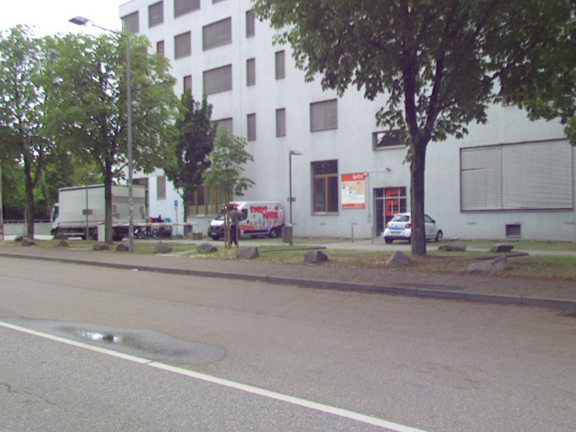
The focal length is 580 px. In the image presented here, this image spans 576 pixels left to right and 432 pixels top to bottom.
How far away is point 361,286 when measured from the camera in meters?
11.6

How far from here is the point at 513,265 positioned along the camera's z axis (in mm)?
13291

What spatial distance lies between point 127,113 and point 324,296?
61.9 feet

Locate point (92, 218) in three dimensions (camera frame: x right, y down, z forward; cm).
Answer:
(-1232, 20, 3702)

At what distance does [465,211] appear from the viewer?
102 ft

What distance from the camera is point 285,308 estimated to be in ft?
31.8

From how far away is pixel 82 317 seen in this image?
30.6 feet

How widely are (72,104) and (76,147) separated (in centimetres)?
272

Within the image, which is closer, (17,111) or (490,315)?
(490,315)

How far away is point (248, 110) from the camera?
42102 mm

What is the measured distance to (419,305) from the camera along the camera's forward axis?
9.70 m

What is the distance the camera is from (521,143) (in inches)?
1138

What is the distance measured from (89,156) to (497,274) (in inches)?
816

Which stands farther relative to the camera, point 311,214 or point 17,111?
point 311,214

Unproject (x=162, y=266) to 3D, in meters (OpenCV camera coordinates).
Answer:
(-3.73, 1.46, 17.39)

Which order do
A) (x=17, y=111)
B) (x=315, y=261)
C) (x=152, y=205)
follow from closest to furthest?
(x=315, y=261) < (x=17, y=111) < (x=152, y=205)

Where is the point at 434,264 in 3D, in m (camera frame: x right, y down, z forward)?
(3.65, 1.16, 14.26)

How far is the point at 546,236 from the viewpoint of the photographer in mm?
27969

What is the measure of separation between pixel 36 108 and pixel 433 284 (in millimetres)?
25076

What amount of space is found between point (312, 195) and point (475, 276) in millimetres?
26060

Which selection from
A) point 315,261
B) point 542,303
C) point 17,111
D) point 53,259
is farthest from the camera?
point 17,111

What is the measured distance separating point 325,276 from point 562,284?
5.18 m

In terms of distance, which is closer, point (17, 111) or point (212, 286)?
point (212, 286)
